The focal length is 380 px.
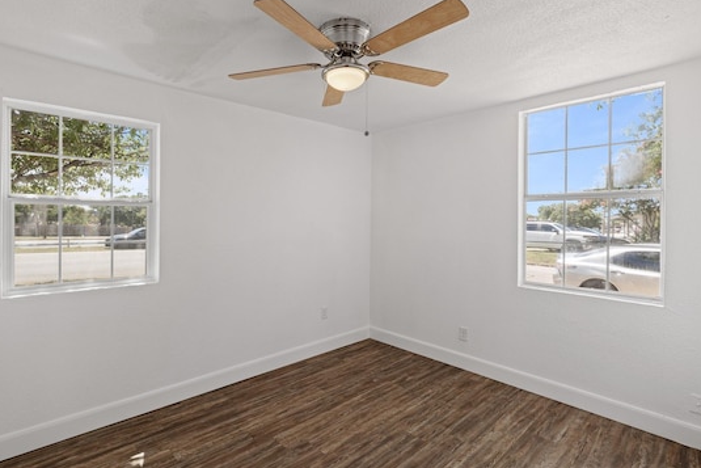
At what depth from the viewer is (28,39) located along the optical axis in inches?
84.1

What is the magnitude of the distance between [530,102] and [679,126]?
105cm

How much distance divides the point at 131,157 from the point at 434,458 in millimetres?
3038

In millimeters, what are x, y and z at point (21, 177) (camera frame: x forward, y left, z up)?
(2369, 2178, 373)

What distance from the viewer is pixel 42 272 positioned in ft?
8.07

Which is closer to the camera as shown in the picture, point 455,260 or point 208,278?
point 208,278

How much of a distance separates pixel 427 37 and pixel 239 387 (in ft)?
10.2

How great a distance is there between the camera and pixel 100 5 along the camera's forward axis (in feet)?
5.94

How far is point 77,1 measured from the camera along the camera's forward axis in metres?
1.78

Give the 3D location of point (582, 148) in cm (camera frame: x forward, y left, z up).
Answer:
(325, -190, 70)

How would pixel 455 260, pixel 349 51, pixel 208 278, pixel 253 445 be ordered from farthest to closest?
pixel 455 260 → pixel 208 278 → pixel 253 445 → pixel 349 51

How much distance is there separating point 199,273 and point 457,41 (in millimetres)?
2596

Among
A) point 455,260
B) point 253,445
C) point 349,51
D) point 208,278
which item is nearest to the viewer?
point 349,51

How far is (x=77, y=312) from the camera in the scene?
2.54m

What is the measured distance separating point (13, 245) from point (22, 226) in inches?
5.4

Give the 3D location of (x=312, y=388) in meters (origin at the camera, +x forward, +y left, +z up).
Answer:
(3.35, 0.35, -1.36)

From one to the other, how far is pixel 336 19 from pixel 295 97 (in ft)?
4.45

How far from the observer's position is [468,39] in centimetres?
226

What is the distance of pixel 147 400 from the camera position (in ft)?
9.41

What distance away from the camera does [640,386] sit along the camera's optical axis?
2.90m

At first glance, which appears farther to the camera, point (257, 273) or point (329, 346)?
point (329, 346)

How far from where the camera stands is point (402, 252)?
174 inches

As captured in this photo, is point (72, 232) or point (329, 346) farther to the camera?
point (329, 346)
